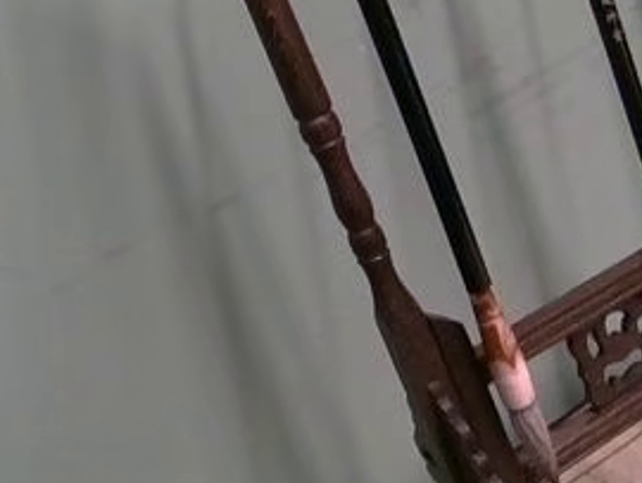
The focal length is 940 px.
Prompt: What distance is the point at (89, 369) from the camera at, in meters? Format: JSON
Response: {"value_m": 0.384}

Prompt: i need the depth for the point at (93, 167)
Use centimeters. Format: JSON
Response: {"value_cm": 36.7}

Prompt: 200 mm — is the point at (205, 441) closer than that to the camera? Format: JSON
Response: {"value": false}

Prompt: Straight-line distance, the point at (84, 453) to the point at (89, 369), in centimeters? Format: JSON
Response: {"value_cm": 3.6}

